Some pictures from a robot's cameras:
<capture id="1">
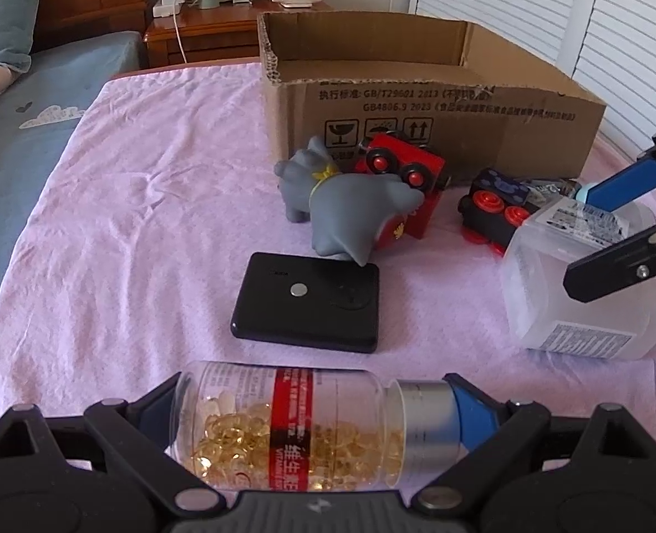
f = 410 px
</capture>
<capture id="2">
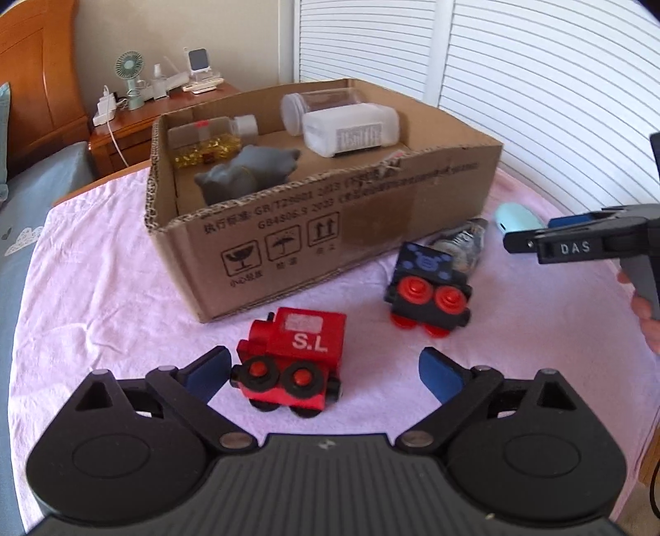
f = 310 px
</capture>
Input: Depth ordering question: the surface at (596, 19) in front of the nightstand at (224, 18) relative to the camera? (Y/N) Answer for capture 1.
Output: Y
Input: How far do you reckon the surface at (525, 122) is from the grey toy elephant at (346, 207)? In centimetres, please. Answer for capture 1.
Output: 15.5
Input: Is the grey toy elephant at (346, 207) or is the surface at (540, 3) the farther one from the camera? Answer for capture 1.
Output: surface at (540, 3)
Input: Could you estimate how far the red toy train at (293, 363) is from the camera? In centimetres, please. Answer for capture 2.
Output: 12.7
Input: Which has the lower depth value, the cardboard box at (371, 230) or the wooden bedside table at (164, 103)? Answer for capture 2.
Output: cardboard box
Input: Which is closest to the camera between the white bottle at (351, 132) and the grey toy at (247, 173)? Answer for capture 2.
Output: grey toy
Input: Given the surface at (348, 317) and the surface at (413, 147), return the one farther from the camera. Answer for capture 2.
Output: surface at (413, 147)
